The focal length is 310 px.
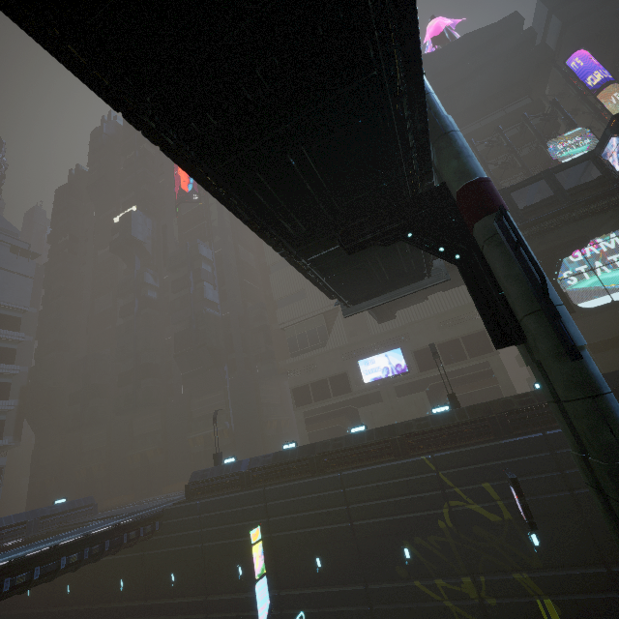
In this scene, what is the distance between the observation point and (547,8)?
35344 mm

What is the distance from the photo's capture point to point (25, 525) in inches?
1111

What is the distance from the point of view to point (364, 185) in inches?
336

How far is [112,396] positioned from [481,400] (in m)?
55.9

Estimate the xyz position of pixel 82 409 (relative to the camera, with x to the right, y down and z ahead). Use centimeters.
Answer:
(-3673, 1621, 5012)

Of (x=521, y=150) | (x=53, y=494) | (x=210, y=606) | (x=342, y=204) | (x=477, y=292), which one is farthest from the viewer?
(x=53, y=494)

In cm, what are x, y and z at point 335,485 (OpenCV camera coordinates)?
(168, 1153, 2033)

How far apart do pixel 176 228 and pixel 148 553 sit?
167 feet

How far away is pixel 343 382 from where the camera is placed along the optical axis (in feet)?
124

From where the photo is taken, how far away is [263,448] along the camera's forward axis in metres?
41.8

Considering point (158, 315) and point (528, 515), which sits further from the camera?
point (158, 315)

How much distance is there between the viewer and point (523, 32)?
35750mm

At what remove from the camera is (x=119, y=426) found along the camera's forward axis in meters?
50.5

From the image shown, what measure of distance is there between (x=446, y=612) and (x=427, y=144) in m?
22.3

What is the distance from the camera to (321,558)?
1962 centimetres

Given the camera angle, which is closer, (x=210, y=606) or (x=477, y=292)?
(x=477, y=292)

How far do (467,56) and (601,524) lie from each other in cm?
4843

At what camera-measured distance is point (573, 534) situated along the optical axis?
15.3 m

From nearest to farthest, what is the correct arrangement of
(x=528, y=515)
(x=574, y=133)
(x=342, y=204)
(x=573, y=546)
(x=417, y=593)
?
(x=342, y=204)
(x=528, y=515)
(x=573, y=546)
(x=417, y=593)
(x=574, y=133)

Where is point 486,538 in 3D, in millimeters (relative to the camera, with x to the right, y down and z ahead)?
(9490, 12298, 16641)

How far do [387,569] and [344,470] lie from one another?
5564mm

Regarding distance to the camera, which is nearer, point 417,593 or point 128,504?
point 417,593

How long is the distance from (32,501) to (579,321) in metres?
82.3
